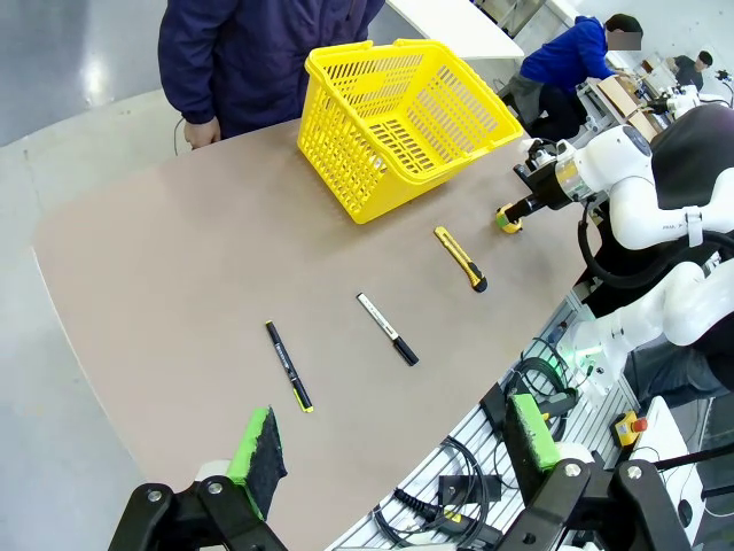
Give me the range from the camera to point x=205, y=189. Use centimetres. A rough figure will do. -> Looks like 59 cm.
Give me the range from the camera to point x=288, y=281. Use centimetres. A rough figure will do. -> Looks like 60 cm.
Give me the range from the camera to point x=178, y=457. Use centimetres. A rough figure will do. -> Looks like 44 cm.
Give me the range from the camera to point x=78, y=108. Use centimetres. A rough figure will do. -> Looks like 146 cm.
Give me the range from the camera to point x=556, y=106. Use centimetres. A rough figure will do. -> Looks like 212 cm.
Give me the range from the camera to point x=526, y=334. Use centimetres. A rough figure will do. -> Looks like 76 cm.
